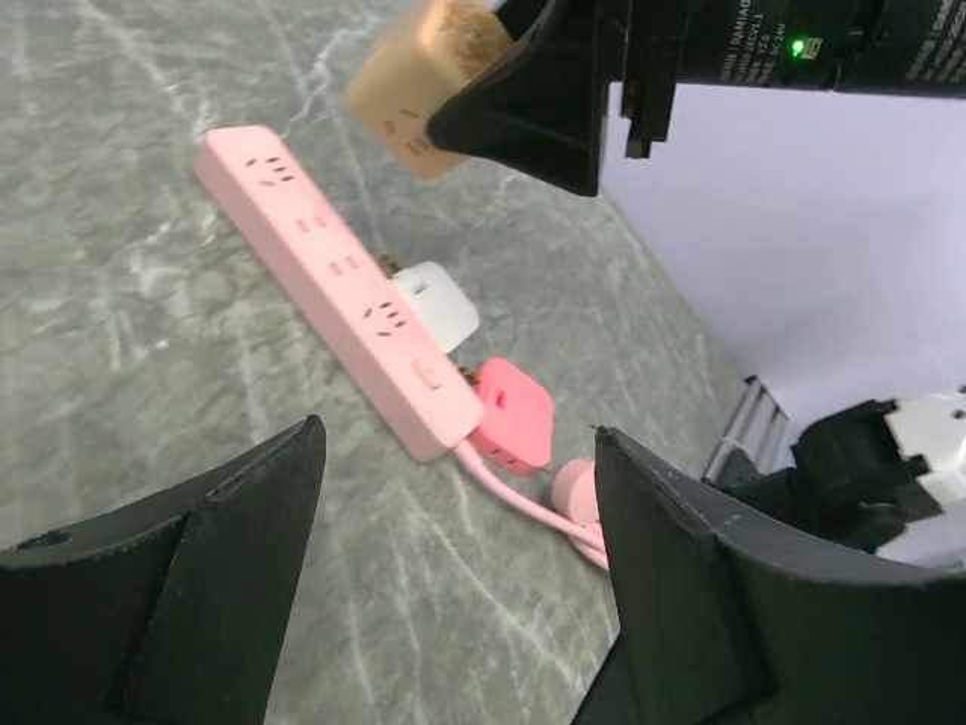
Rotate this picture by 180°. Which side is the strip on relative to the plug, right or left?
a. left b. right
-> b
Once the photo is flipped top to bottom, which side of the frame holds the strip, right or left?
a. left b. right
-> a
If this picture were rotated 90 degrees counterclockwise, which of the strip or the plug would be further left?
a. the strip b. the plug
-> a
